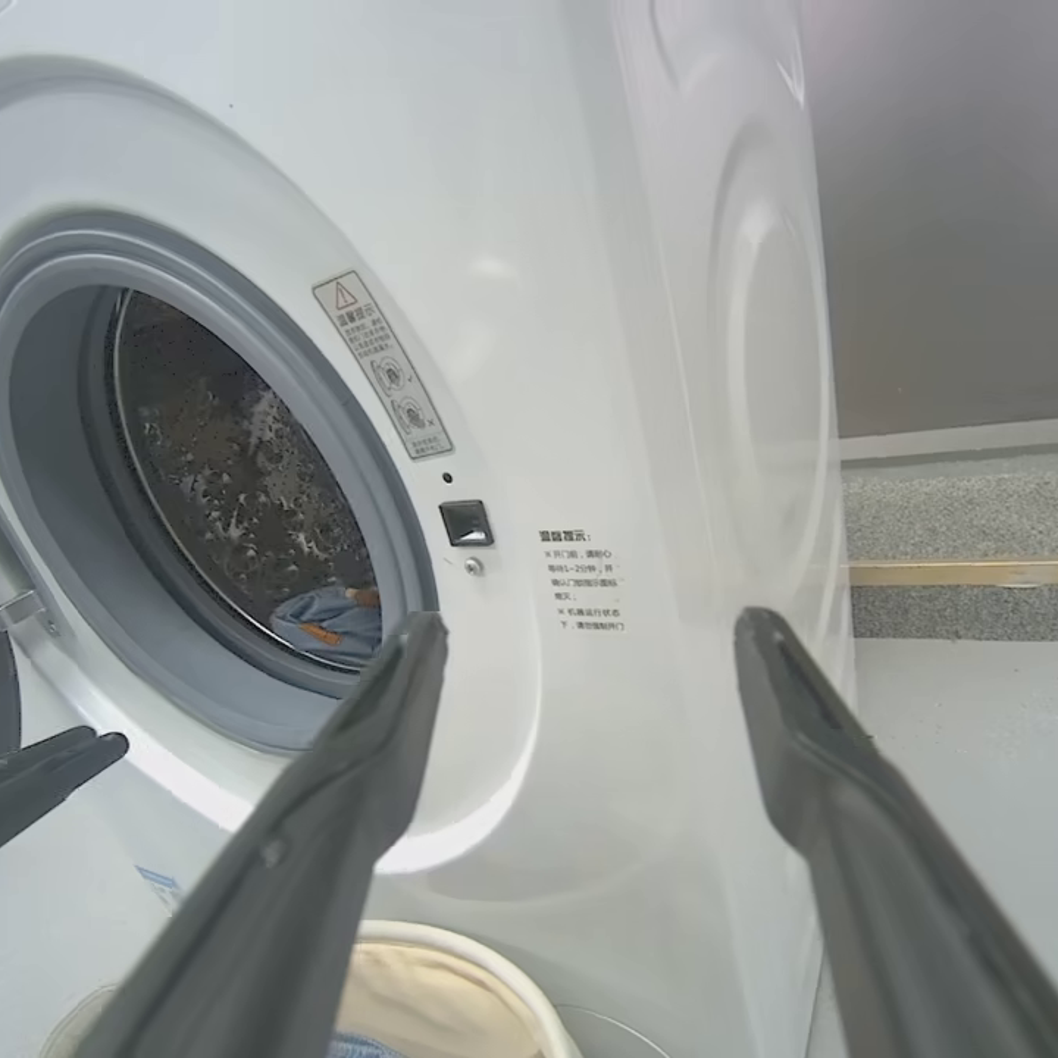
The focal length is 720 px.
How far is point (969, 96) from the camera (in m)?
0.907
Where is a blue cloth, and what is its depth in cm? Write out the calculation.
Location: (324, 622)
Opposite edges: (312, 656), (344, 591)
Size in pixels = sqrt((344 - 312)^2 + (656 - 591)^2) = 72 px
Real size: about 5.3 cm
Distance = focal length * real size / size in pixels = 720 * 5.3 / 72 = 53.0 cm
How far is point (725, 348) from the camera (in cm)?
35.2
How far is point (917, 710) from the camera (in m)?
0.842
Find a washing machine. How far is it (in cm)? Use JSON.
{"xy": [297, 296], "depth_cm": 31.4}
